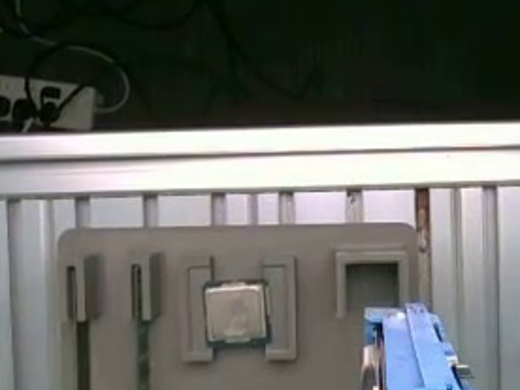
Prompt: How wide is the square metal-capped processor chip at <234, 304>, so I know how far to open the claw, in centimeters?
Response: 3.5 centimeters

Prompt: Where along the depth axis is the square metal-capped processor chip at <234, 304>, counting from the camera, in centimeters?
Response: 41.7 centimeters

